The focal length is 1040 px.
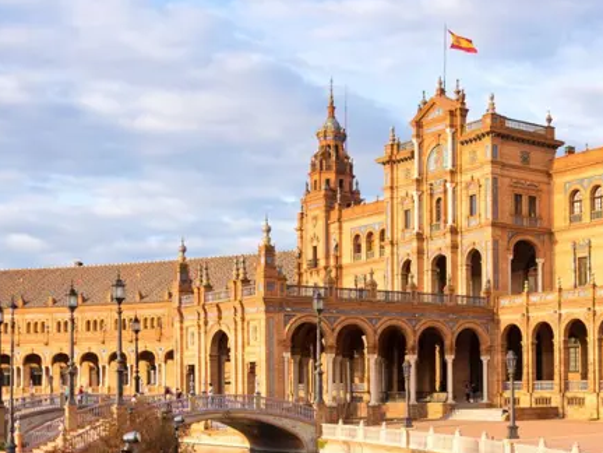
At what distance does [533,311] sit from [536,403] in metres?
5.66

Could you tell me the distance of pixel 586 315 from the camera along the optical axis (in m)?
56.1

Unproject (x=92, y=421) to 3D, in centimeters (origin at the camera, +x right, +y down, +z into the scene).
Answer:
(-914, 877, 4840)

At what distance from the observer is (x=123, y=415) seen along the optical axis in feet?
82.5

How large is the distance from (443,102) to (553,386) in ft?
69.0

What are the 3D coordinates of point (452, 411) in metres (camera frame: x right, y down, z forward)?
(8.42, 10.35, 57.42)

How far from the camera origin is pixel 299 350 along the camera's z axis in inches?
2409

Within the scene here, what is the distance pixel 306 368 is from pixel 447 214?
13.6 m

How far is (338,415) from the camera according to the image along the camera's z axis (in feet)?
174

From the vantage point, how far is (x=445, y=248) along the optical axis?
67.7m

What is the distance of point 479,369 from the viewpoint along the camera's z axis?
220 ft

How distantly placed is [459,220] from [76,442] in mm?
32072

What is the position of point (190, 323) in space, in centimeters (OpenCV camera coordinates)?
(-679, 619, 6773)

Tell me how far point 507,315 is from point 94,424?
2818 cm

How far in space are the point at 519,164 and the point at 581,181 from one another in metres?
4.10

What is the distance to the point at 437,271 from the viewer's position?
69.4m

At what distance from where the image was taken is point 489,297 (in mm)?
63569

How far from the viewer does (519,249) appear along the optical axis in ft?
218
